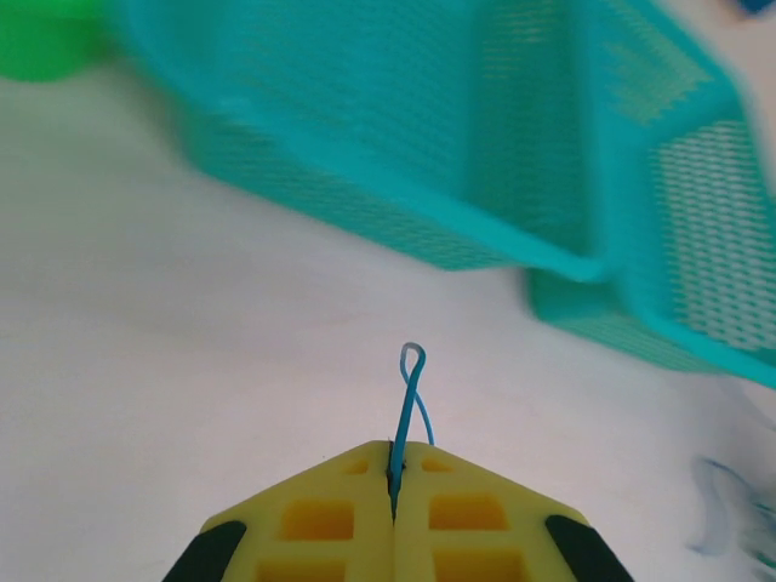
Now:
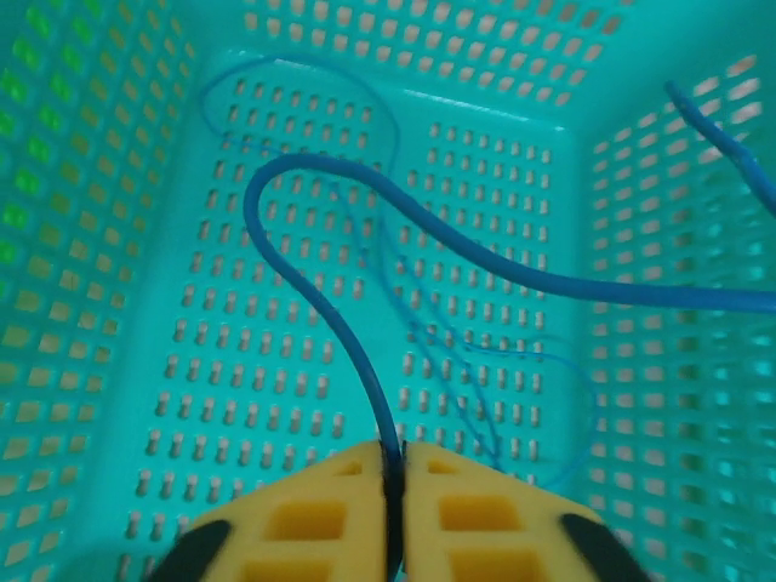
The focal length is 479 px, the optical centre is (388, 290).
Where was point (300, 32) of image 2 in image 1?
out of view
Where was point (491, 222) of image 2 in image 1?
[422, 35]
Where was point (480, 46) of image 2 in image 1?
out of view
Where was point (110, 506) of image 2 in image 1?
[215, 75]
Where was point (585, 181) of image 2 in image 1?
[470, 33]
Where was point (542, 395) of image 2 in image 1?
[447, 121]
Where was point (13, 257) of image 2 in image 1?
out of view
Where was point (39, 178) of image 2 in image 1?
out of view
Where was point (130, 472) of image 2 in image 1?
[226, 64]
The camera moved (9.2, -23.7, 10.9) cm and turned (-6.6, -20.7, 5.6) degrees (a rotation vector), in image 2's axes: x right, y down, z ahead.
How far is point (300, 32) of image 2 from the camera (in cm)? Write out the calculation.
Same point in image 1: out of view, so can't triangulate
Depth by eye ≈ 22.5 cm
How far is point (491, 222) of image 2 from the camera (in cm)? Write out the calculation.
Same point in image 1: (422, 35)
Lens distortion: small
Corrected for the turn = (422, 35) rotated by (6.6, 20.7, -5.6) degrees = (585, -81)
Disparity in y = -81 - 222 = -303 px
Pixels from centre = -81 - 290 = -371 px
Depth = (focal length · move down - pixels from centre · move ahead) / disparity = (479 · (-23.7) - (-371) · 10.9) / (-303) = (-11352.3 - (-4043.9)) / (-303) = -7308.4 / (-303) = 24.1 cm
